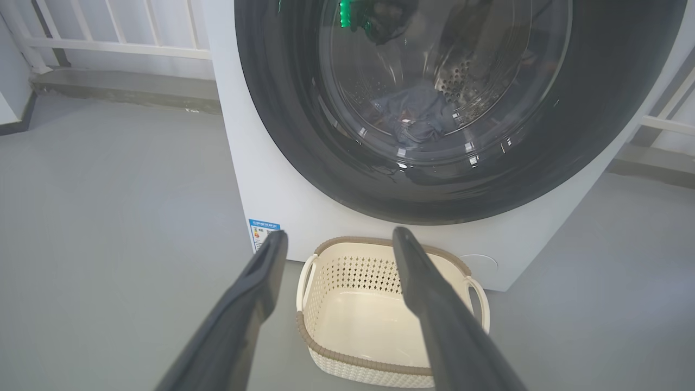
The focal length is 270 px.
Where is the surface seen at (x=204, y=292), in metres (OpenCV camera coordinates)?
(-0.289, 0.208, 0.522)

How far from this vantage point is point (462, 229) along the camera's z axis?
1.511 ft

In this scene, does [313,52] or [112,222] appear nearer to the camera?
[313,52]

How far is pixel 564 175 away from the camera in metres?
0.332

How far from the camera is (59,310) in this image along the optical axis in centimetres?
46.0

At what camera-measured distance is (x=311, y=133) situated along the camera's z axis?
36.5 cm

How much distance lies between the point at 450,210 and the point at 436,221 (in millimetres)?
30

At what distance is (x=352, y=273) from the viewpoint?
53.5 cm

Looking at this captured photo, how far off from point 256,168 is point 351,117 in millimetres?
184

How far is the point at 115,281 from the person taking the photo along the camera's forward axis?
0.522 metres

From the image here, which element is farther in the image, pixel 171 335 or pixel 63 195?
pixel 63 195

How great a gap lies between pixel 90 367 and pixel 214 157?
0.611m

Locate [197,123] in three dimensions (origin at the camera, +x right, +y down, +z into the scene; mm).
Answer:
(-591, -265, 1019)

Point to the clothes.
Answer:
(415,114)

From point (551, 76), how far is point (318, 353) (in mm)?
443

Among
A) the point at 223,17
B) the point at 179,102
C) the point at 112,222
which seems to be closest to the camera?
the point at 223,17

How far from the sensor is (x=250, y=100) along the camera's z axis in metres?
0.371

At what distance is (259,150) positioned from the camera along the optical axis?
0.418 metres
